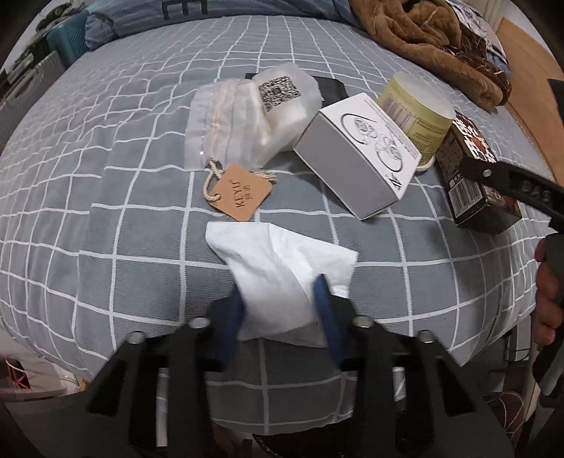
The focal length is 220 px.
**Question:** Estimate how far from the lens the spot at (375, 227) is. Use m. Return JSON.
**Answer:** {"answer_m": 0.140}

**Question:** Give an estimate of the distance between the spot at (375, 227) and the spot at (345, 303). Use m. Return JSON.
**Answer:** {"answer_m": 0.070}

**Question:** How far does the spot at (442, 316) sit from the spot at (202, 345)? Use m. Return JSON.
**Answer:** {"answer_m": 0.156}

**Question:** depth of the spot at (298, 124)
Use m. Return JSON.
**Answer:** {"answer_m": 0.136}

**Question:** Measure the spot at (158, 181) to the spot at (298, 124), straight line. Use m. Return JSON.
**Answer:** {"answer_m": 0.109}

